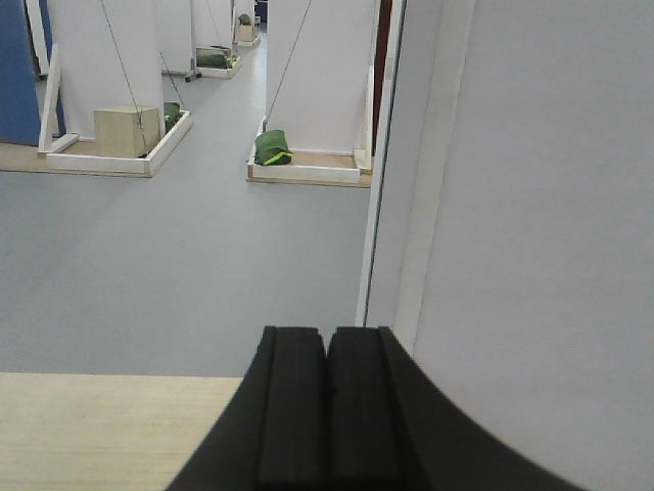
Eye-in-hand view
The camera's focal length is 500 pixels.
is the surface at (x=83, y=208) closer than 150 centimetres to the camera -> No.
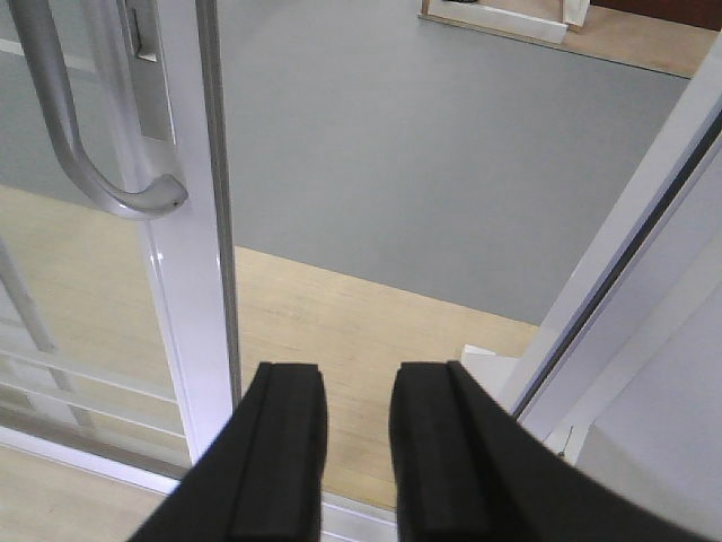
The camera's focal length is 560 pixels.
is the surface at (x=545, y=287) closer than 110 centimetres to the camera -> No.
